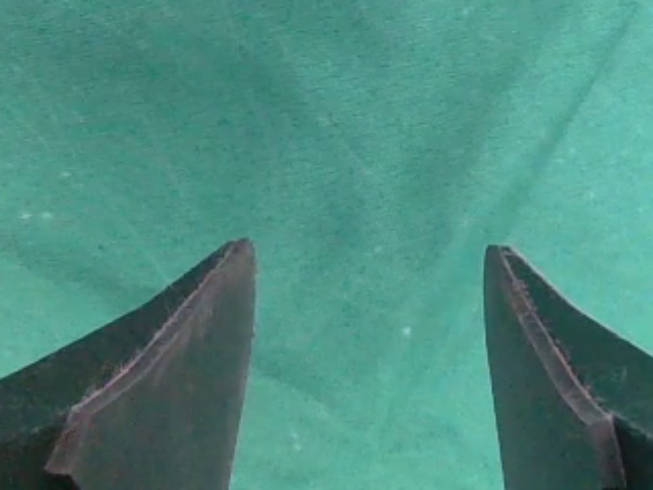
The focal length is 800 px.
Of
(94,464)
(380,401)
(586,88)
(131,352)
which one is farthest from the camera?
(380,401)

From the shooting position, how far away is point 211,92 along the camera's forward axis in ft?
0.603

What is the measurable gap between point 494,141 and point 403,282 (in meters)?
0.044

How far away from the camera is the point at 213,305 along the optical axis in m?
0.120

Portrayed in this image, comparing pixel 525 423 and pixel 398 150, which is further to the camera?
pixel 398 150

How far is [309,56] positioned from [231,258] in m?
0.064

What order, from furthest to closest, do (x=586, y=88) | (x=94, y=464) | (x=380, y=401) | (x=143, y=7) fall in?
1. (x=380, y=401)
2. (x=586, y=88)
3. (x=143, y=7)
4. (x=94, y=464)

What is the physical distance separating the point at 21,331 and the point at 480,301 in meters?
0.116

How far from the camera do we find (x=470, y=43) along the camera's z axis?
0.610ft

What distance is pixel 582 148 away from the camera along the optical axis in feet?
0.660

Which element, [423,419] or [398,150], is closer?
[398,150]

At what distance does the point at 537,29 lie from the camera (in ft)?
0.611

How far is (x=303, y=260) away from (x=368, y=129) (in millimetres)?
37

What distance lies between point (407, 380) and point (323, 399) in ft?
0.076

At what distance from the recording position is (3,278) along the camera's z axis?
19.6 centimetres

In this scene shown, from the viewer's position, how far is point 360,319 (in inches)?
8.41

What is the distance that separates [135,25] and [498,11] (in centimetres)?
8.3

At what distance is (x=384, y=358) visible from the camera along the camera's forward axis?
0.720 ft

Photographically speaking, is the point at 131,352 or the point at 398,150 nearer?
the point at 131,352

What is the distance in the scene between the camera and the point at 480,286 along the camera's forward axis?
0.702 ft

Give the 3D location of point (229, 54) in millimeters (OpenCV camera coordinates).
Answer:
(-22, -43, 181)

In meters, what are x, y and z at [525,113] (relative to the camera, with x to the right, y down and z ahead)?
(0.050, -0.033, 0.195)

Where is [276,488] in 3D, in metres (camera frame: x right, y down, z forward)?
(-0.013, 0.067, 0.233)
